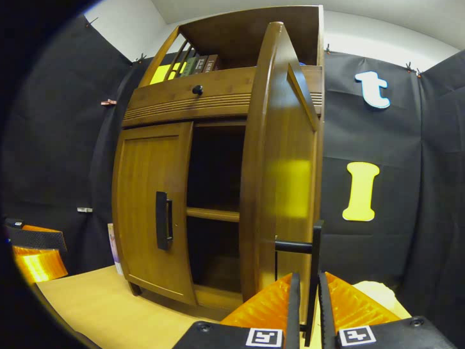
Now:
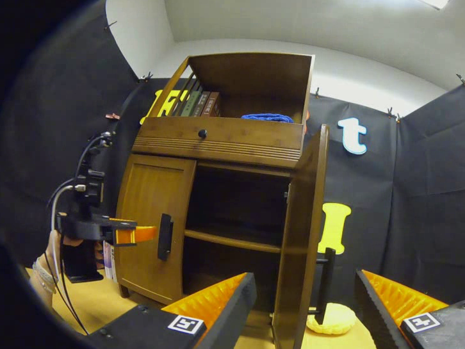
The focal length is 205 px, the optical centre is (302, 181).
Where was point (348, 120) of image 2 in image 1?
[366, 74]
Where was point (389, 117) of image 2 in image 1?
[408, 71]
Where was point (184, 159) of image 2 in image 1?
[178, 123]
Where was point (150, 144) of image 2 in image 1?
[140, 115]
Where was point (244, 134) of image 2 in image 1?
[247, 83]
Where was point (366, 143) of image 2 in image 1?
[388, 96]
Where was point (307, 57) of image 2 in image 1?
[312, 9]
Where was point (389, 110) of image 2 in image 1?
[407, 65]
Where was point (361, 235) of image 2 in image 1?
[392, 198]
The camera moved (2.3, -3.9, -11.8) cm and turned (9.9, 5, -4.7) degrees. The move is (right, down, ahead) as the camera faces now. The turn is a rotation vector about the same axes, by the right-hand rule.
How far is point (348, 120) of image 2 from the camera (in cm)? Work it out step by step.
In image 1: (366, 74)
Lens distortion: too large to triangulate
Depth ≈ 124.8 cm
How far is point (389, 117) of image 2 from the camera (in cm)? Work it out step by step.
In image 1: (408, 71)
Lens distortion: too large to triangulate
Depth ≈ 134.3 cm
